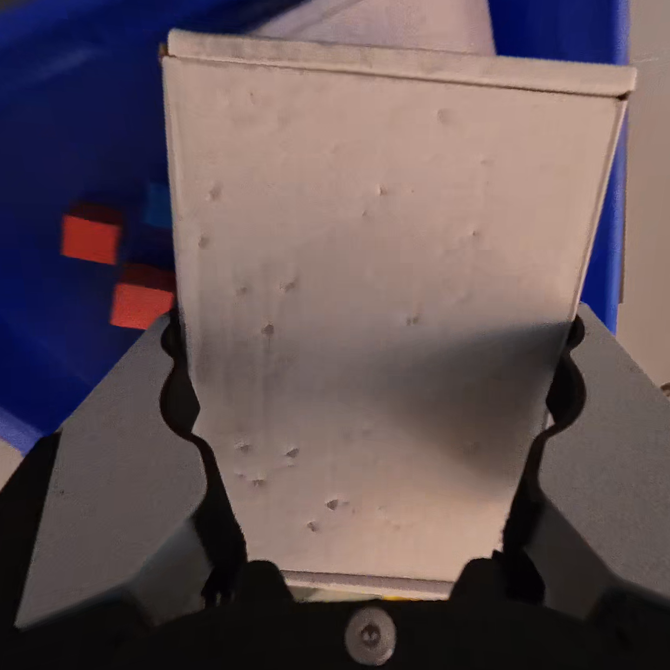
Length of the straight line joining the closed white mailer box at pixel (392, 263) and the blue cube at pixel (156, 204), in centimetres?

about 14.1 centimetres

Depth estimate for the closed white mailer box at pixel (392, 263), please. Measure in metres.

about 0.108 metres

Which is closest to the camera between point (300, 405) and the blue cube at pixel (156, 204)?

point (300, 405)

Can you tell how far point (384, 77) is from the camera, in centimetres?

about 9.5 centimetres

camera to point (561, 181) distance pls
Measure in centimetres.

about 9.7 centimetres

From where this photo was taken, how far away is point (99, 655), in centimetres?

about 5.5 centimetres

